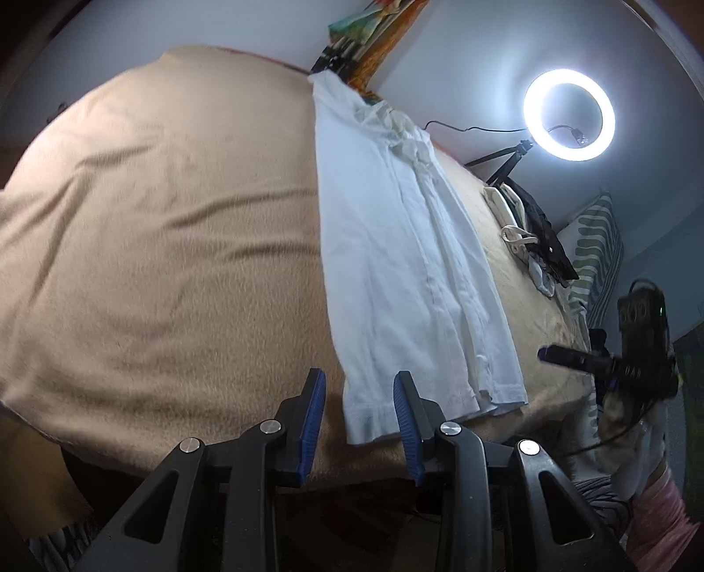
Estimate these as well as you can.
Let me know the depth of the tan blanket seen at <154, 242>.
Answer: 11.6 cm.
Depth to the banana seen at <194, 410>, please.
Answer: Not visible.
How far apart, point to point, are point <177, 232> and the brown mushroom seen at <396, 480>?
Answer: Brown mushroom not visible.
